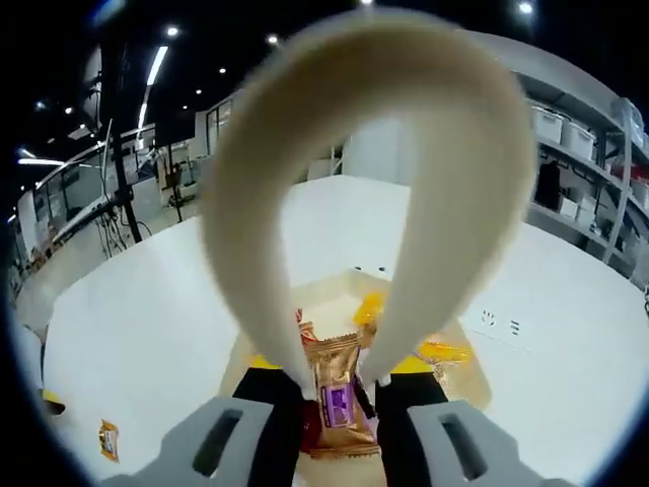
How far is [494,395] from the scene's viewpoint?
12.7cm

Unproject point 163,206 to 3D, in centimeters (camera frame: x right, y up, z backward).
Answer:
(-331.4, 91.0, -303.5)

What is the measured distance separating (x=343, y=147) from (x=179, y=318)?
2.556 meters

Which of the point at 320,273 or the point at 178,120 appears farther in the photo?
the point at 178,120

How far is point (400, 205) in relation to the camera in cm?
58.4

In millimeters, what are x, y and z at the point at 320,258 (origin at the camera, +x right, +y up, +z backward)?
(-25, -7, -336)

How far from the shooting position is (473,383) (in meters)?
0.118

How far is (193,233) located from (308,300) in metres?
0.370

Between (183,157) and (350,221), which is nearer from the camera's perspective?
(350,221)

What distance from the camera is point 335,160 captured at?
2430 mm

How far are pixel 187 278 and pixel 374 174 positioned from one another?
234.5 cm

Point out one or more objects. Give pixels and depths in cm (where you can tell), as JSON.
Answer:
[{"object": "shallow container", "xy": [477, 384], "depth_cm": 11.7}, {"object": "brown wrapped snack", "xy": [337, 404]}]

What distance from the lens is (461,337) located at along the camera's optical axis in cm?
15.9

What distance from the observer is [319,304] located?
0.741 ft

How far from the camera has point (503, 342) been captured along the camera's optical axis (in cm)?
17.9

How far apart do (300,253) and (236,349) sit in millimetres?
196

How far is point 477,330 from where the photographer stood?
20.1 centimetres

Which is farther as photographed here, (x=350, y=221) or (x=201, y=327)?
(x=350, y=221)
